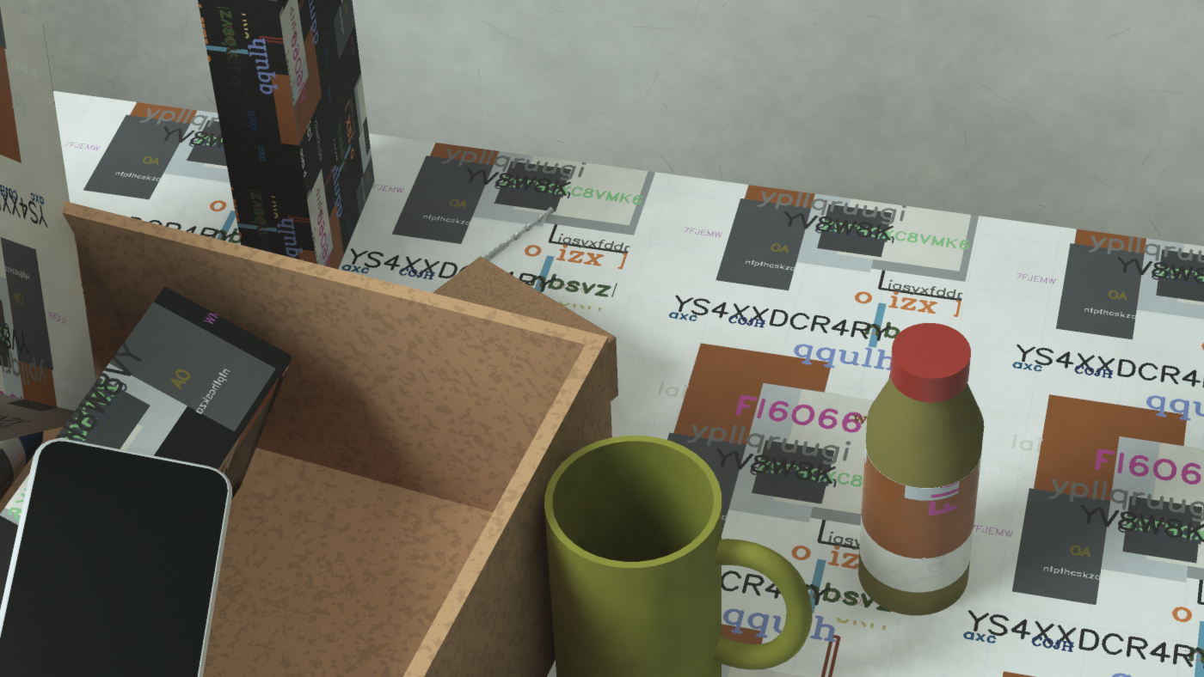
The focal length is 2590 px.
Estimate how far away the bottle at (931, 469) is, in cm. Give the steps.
Real size ≈ 4.4 cm
Edges: (864, 464), (978, 473)
Size in the image = √((978 - 864)² + (473 - 464)²) = 114 px
Distance = focal length × real size / size in the image = 2590 × 4.4 / 114 = 100.0 cm
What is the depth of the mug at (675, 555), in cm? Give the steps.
Real size ≈ 8.3 cm
Edges: (549, 564), (770, 549)
Size in the image = √((770 - 549)² + (564 - 549)²) = 222 px
Distance = focal length × real size / size in the image = 2590 × 8.3 / 222 = 96.8 cm
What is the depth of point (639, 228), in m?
1.24
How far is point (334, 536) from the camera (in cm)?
110.0
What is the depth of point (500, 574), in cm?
95.3
